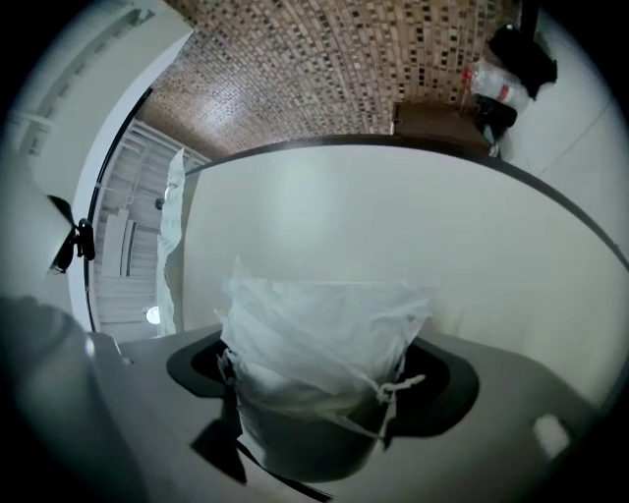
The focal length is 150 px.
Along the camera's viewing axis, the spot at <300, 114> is 1.667 m out.
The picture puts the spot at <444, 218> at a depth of 0.103 m.
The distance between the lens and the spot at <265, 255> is 0.184 m.
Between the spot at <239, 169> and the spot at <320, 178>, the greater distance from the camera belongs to the spot at <239, 169>.
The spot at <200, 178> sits 0.306 m from the camera.
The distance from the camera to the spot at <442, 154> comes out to 0.101 m.
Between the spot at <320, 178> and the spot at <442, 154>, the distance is 0.128 m.
